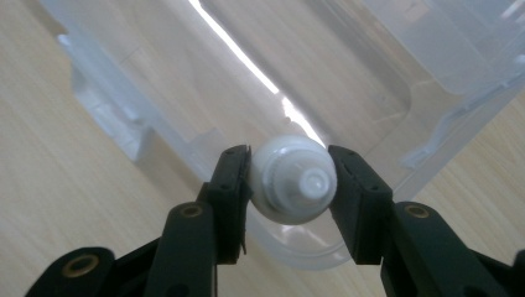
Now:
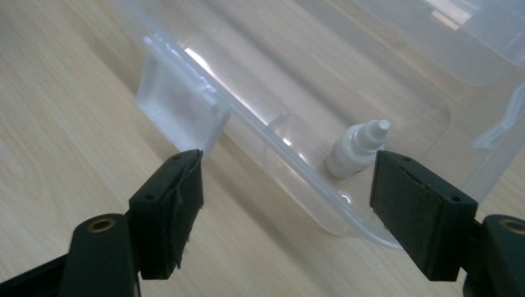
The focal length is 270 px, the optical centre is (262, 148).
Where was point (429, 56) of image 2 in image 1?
[402, 34]
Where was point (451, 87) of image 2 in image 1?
[418, 72]
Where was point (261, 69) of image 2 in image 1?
[218, 44]
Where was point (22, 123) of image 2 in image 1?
out of view
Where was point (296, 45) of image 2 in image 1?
[258, 15]
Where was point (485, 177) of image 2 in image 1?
[431, 169]
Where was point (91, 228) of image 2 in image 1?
on the gripper
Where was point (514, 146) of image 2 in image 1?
[466, 139]
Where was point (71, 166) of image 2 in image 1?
[23, 145]
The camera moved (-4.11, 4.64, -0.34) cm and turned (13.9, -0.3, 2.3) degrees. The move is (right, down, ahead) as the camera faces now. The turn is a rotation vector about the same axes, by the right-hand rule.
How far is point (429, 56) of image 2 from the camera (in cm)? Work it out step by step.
Same point in image 1: (402, 34)
Lens distortion: small
With the camera's turn undone = (402, 34) rotated by (-13.9, 0.3, -2.3) degrees = (391, 100)
Parallax in y = 100 - 56 = 44 px
Pixels from centre = 100 - 148 = -48 px
Depth = (focal length * move down - pixels from centre * move ahead) / parallax = (270 * 4.64 - (-48) * (-0.34)) / 44 = (1252.8 - 16.32) / 44 = 1236.48 / 44 = 28.1 cm
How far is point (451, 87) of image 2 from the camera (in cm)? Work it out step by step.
Same point in image 1: (418, 72)
Lens distortion: small
With the camera's turn undone = (418, 72) rotated by (-13.9, 0.3, -2.3) degrees = (412, 133)
Parallax in y = 133 - 87 = 46 px
Pixels from centre = 133 - 148 = -15 px
Depth = (focal length * move down - pixels from centre * move ahead) / parallax = (270 * 4.64 - (-15) * (-0.34)) / 46 = (1252.8 - 5.1) / 46 = 1247.7 / 46 = 27.1 cm
